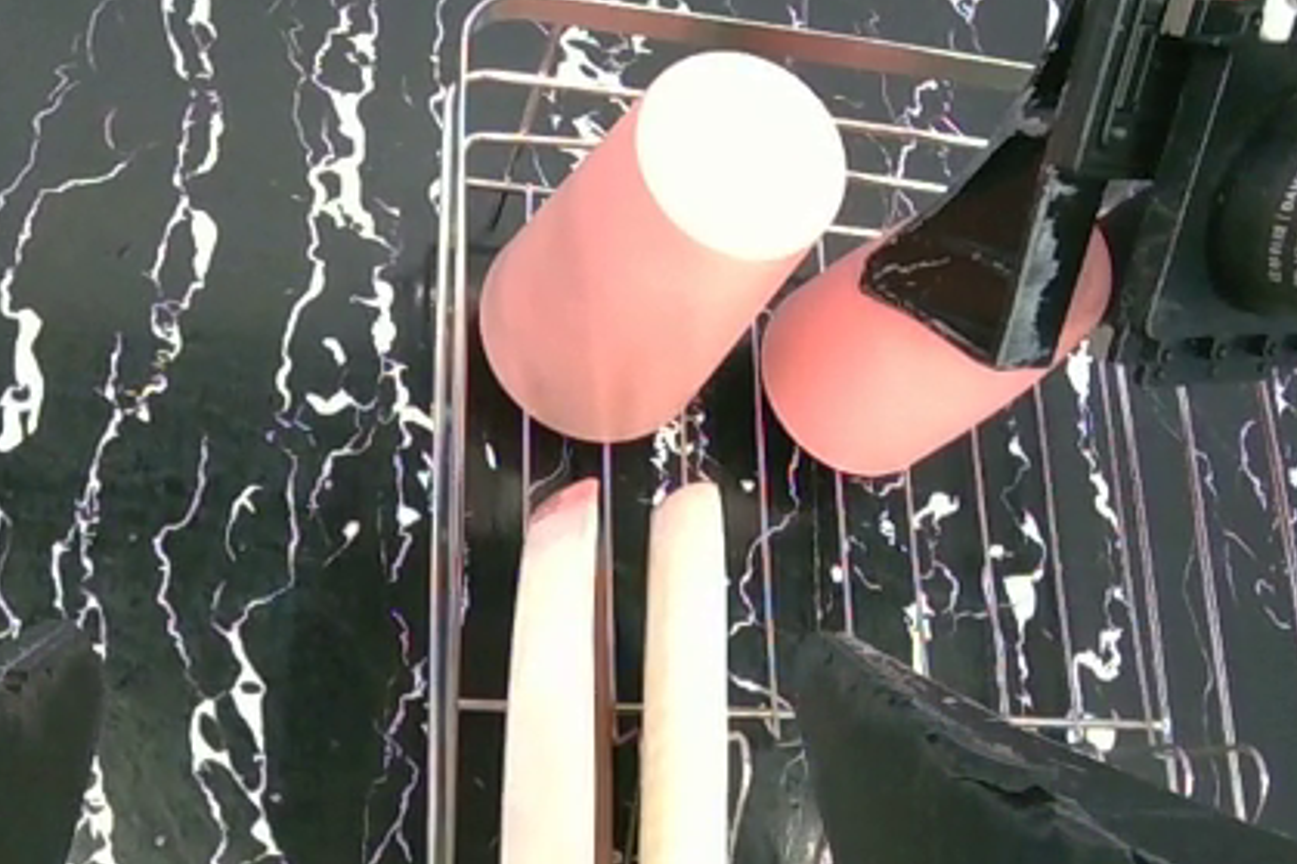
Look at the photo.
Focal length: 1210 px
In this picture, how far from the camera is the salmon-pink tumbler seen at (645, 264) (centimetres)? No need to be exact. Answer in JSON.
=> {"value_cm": 33}
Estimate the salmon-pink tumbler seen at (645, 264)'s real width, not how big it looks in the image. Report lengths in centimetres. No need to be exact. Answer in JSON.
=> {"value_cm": 7}
